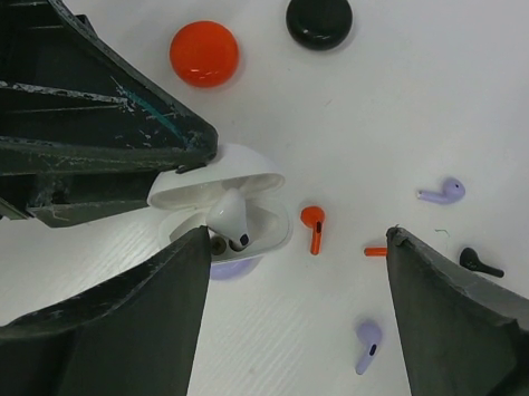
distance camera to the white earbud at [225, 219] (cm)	14.8
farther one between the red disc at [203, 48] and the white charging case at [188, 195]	red disc
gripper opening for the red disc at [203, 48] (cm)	4.7
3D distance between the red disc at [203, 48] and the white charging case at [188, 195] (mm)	190
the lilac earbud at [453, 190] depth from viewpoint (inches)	11.8
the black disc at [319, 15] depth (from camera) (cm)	31.4
